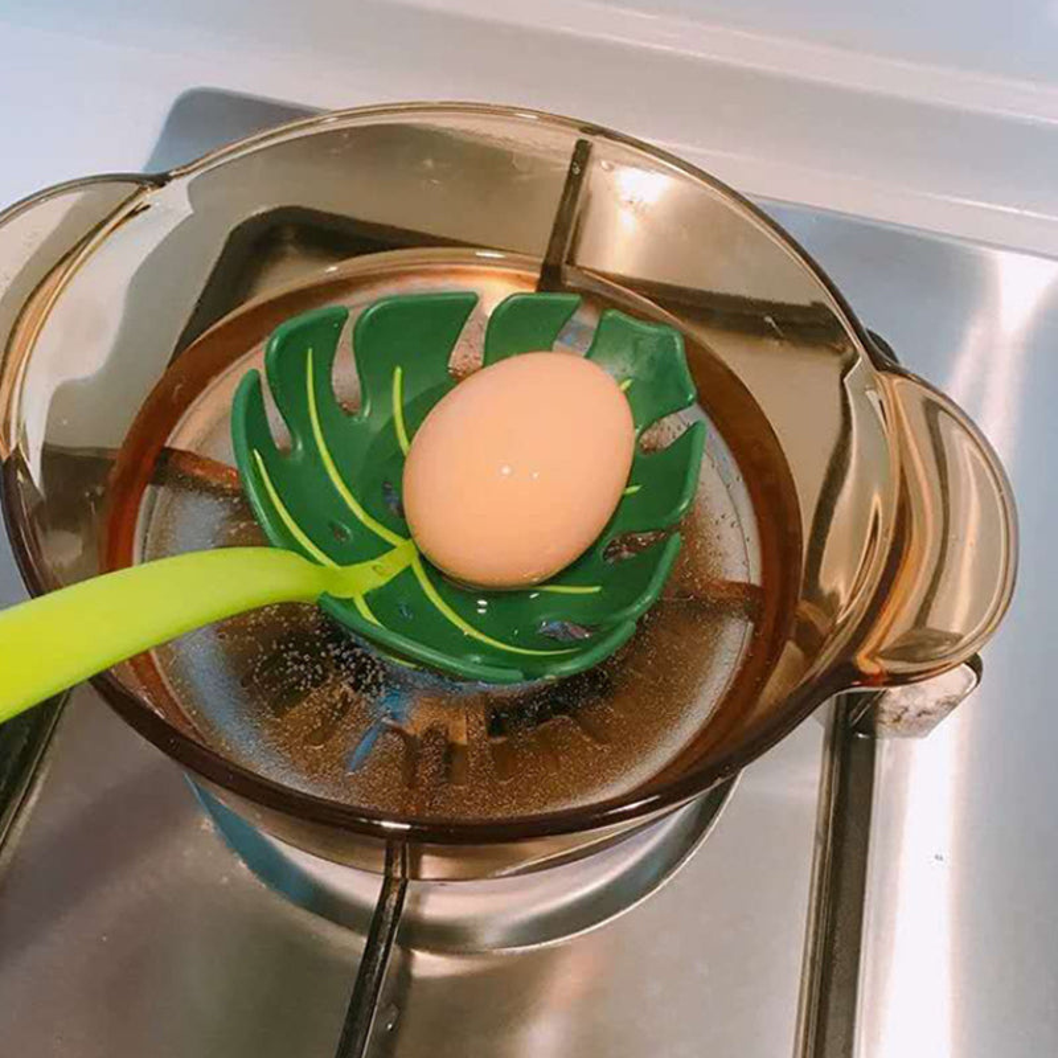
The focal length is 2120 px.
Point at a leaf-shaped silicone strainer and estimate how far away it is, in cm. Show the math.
Position in the image: (366, 483)
Edges: (236, 396), (668, 566)
Span in pixels = √((668 − 236)² + (566 − 396)²) = 464 px
Real span ≈ 11.0 cm
Depth = focal length × real span / span in pixels = 2120 × 11.0 / 464 = 50.3 cm
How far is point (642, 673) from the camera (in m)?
0.483
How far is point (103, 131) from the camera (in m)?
0.587
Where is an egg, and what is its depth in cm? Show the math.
Position in the image: (517, 468)
Edges: (433, 561), (605, 373)
Span in pixels = √((605 − 433)² + (561 − 373)²) = 255 px
Real span ≈ 5.7 cm
Depth = focal length × real span / span in pixels = 2120 × 5.7 / 255 = 47.4 cm
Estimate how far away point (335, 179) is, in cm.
54.1
